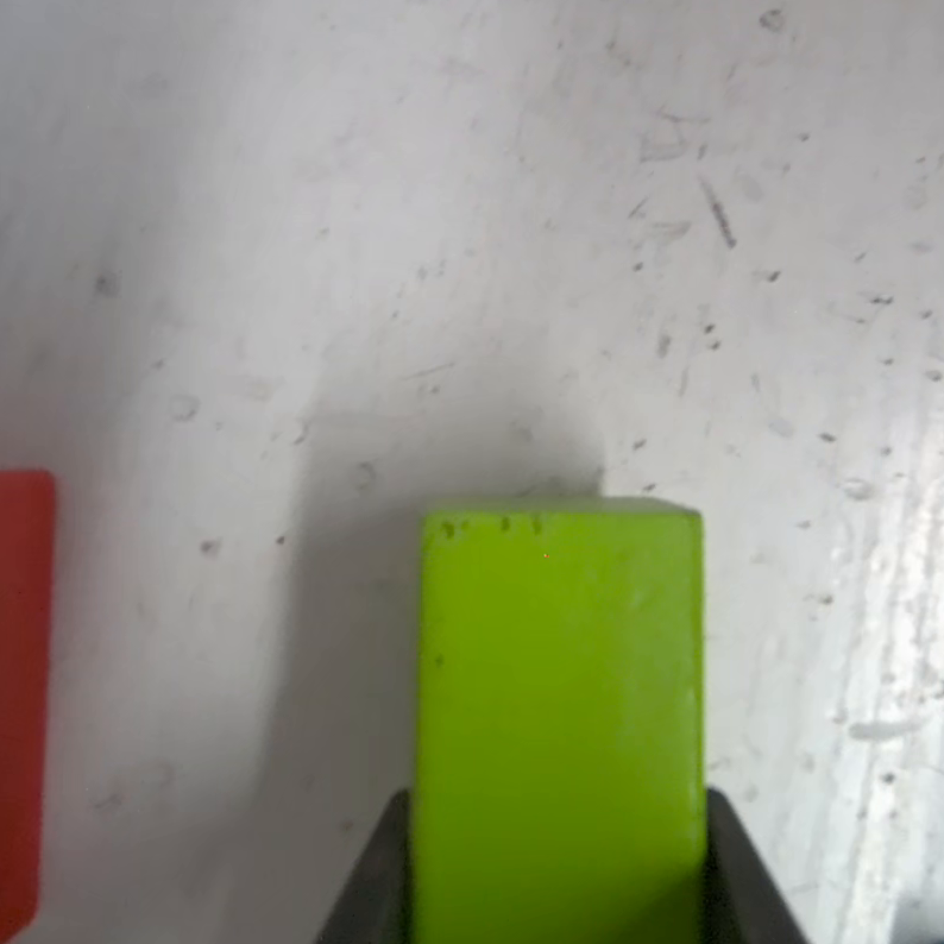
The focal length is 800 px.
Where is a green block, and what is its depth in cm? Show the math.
Location: (562, 826)
Opposite edges: (413, 798), (704, 798)
Span in the image = 704 - 413 = 291 px
Physical span: about 2.9 cm
Distance = focal length * physical span / span in the image = 800 * 2.9 / 291 = 8.0 cm
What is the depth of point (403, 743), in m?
0.12
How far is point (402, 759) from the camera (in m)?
0.12
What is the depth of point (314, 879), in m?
0.11
